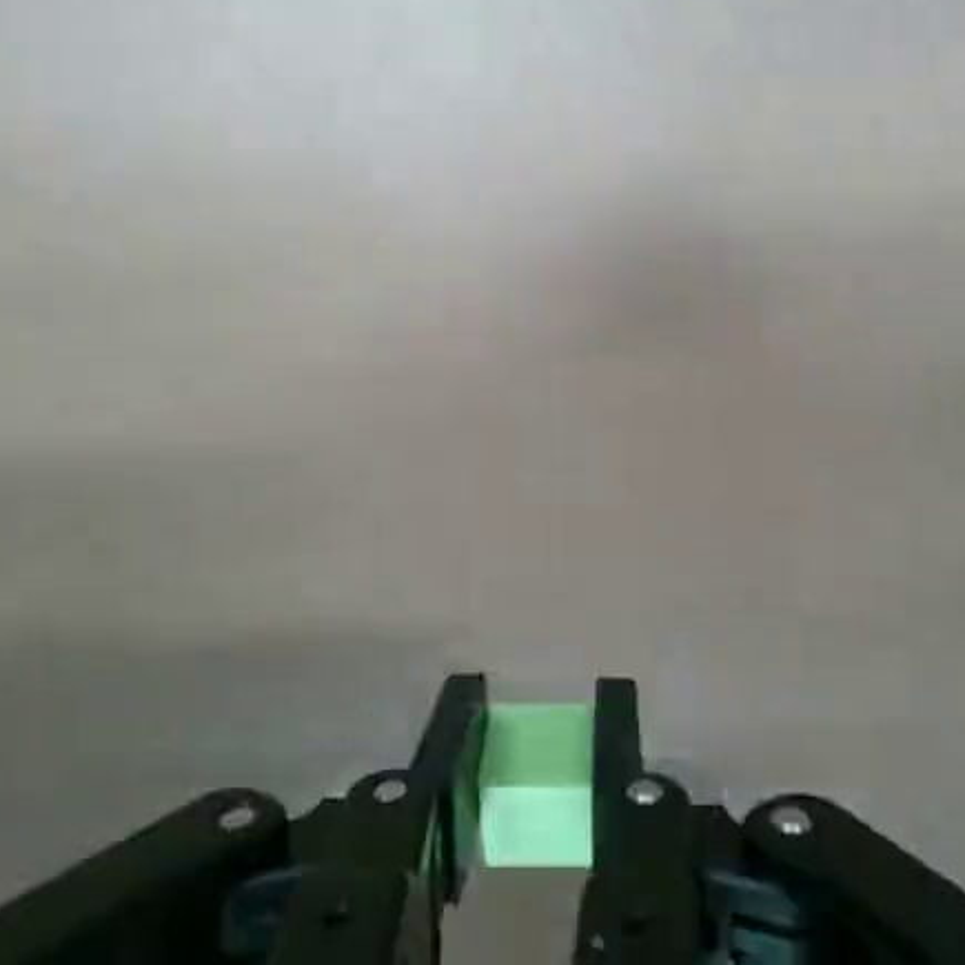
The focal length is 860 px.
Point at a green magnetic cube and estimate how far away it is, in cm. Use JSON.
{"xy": [535, 797], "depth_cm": 13.1}
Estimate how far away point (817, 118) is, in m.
0.184
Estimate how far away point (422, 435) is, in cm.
21.7
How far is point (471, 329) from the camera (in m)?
0.206
